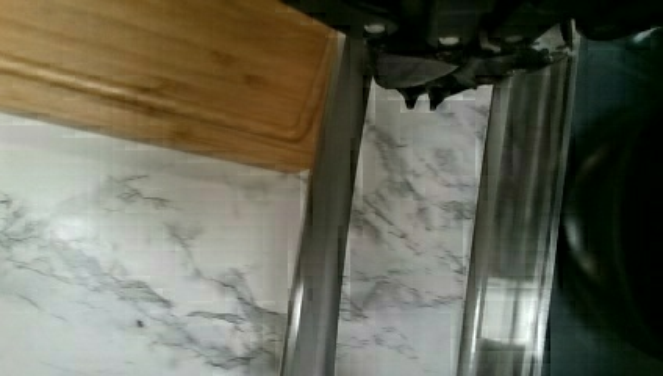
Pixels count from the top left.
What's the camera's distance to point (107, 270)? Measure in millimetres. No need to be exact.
around 252 millimetres
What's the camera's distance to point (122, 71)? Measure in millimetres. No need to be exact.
around 243 millimetres
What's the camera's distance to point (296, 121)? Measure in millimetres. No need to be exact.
around 277 millimetres
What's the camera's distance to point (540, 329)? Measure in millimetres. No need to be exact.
around 291 millimetres
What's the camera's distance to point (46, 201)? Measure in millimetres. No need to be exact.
around 244 millimetres
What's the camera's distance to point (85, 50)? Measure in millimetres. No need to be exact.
around 237 millimetres
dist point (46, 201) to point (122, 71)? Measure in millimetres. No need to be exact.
around 76 millimetres
